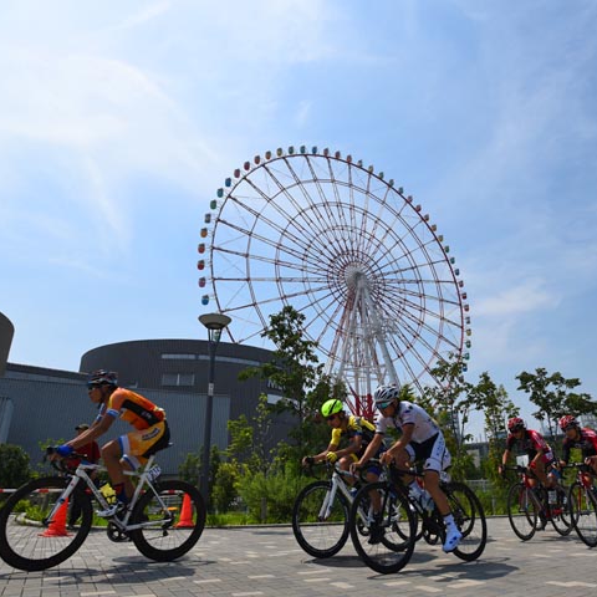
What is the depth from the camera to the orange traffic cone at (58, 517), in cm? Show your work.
Edges: (67, 500), (44, 537)
True span across the view ~ 42.2 cm
Span in pixels = sqrt((67 - 44)**2 + (537 - 500)**2) = 44 px
Focal length ~ 480 px
Depth = focal length * true span / span in pixels = 480 * 42.2 / 44 = 460.4 cm
